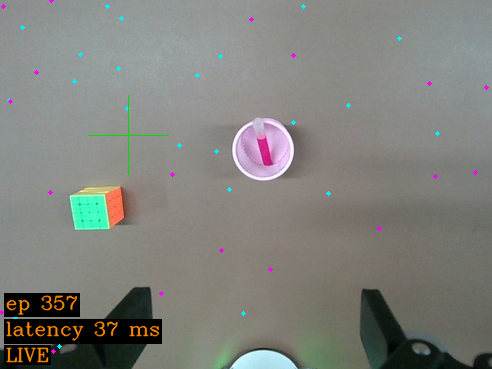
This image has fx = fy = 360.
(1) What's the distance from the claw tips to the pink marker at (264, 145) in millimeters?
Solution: roughly 407mm
